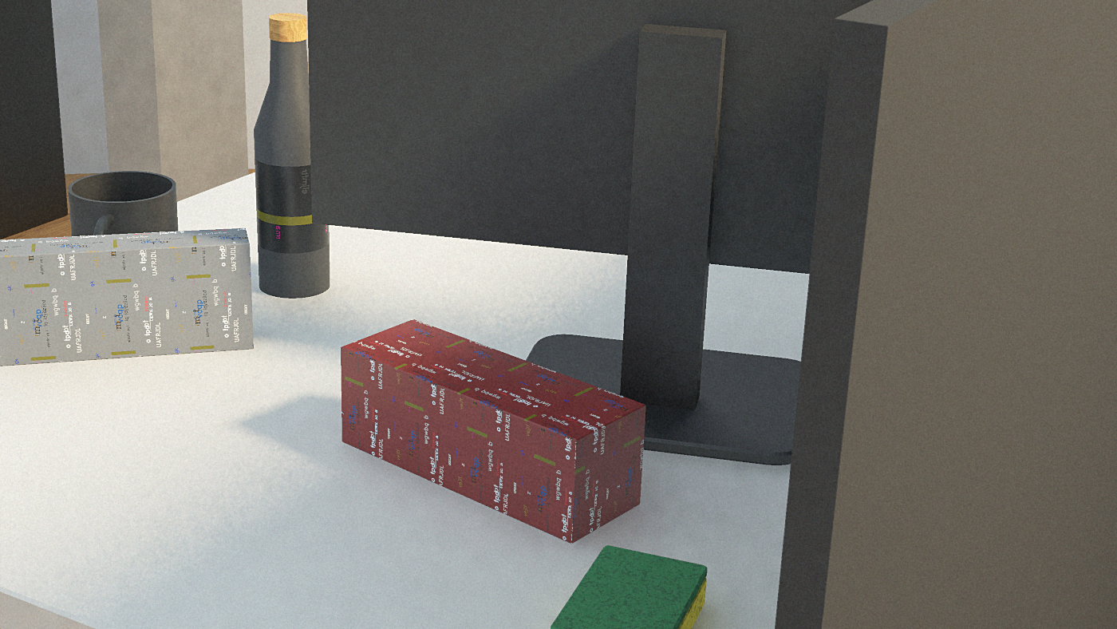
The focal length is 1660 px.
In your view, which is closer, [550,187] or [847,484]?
[847,484]

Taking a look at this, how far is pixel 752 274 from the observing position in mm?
1480

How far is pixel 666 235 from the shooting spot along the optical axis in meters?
1.145

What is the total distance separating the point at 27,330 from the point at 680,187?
0.500 meters

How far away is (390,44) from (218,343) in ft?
0.922

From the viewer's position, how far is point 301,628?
0.928 metres

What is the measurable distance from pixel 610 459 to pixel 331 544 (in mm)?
180

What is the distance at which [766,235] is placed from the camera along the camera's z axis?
3.799ft

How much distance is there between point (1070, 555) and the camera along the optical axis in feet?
4.197

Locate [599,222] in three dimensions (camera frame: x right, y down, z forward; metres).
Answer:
(0.029, -0.066, 1.179)

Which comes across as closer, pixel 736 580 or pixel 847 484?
pixel 847 484

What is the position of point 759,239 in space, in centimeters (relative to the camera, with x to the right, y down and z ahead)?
(14.1, -5.2, 116.0)

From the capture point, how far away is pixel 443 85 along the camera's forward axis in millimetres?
1166

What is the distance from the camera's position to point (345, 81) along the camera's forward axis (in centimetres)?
117.9

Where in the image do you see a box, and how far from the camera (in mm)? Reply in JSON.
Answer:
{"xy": [494, 428], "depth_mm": 1041}

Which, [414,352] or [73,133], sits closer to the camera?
[414,352]

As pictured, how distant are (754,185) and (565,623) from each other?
38.3cm

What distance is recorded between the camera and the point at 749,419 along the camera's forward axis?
1177mm
